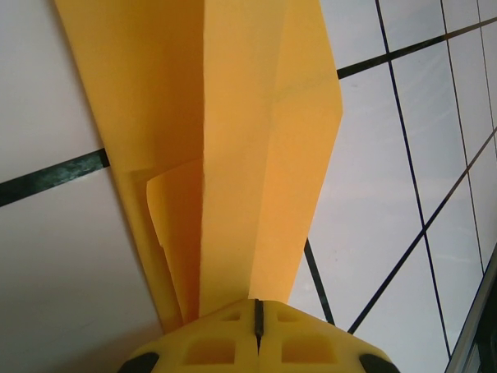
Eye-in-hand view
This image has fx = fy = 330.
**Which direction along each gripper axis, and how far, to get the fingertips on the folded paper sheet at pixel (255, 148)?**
1 mm to the left, 44 mm up, 20 mm forward.

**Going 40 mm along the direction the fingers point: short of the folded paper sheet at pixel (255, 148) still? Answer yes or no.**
No.

